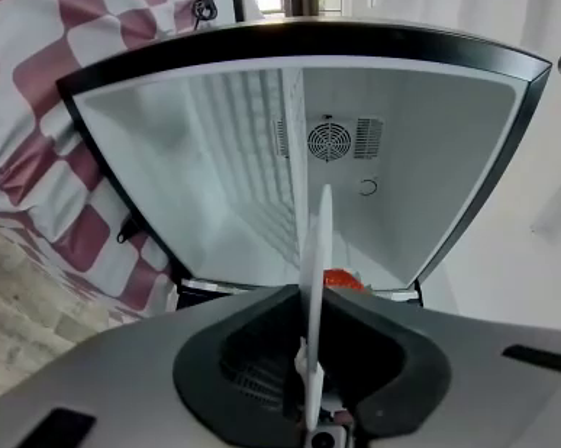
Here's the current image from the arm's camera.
The camera is separated from the surface at (432, 54) by 3.6 inches.
Measured in 3D, the distance from the surface at (186, 118) to the surface at (432, 54) is 14.9 inches.
Seen from the camera, the surface at (168, 319) lies at a depth of 3.1 inches.
Looking through the camera, the surface at (125, 166) is about 9.6 inches away.
The estimated depth of the surface at (186, 118) from the camera is 13.7 inches.
